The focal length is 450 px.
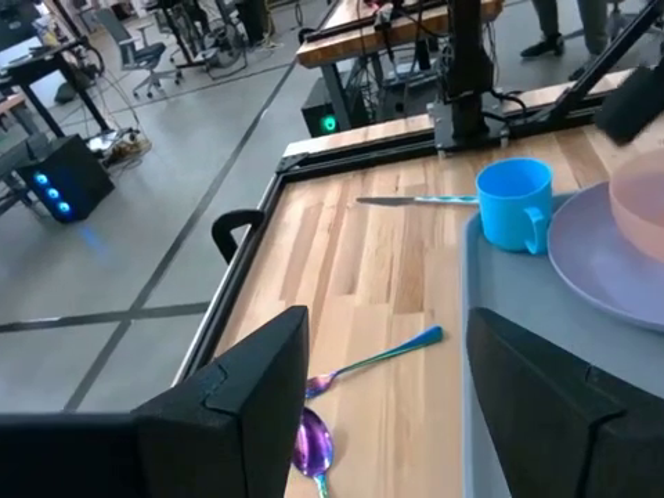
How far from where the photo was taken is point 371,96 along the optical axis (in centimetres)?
248.4

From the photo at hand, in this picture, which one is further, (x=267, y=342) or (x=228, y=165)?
(x=228, y=165)

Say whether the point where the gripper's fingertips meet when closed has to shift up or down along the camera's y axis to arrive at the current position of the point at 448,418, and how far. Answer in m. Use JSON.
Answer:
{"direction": "down", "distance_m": 0.141}

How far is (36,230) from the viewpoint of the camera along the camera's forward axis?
348.9 cm

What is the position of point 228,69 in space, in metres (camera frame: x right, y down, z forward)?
(-1.251, -2.190, 5.547)

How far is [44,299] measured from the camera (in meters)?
2.64

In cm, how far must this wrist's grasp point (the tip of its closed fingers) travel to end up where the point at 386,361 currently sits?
40.0

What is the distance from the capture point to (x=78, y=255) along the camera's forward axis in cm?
296.3

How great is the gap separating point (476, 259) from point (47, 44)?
4.33 m

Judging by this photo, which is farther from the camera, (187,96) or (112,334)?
(187,96)

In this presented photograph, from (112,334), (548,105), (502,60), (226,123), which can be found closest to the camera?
(548,105)

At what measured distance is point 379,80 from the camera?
255.7cm

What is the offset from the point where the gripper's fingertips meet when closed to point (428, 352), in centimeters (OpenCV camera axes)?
(9.0, 9.3, 37.6)

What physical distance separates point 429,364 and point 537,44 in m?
3.45

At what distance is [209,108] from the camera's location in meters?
4.57

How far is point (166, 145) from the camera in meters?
4.09

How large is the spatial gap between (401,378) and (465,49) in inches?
19.50

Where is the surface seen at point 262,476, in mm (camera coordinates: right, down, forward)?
(-11, 36, 70)

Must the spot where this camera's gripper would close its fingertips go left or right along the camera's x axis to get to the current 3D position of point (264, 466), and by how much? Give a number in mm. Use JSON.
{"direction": "left", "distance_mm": 26}

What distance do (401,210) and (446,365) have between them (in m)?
0.30

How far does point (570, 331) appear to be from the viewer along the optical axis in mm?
440

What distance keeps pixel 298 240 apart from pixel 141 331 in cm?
166.6

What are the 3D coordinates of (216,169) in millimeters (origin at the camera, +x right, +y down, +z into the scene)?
(-841, -583, 3335)

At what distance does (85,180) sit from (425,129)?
3318mm

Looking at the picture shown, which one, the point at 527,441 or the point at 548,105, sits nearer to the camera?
the point at 527,441

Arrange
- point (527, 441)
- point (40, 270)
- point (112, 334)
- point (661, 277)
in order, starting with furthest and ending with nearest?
point (40, 270), point (112, 334), point (661, 277), point (527, 441)

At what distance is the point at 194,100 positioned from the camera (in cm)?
498.1
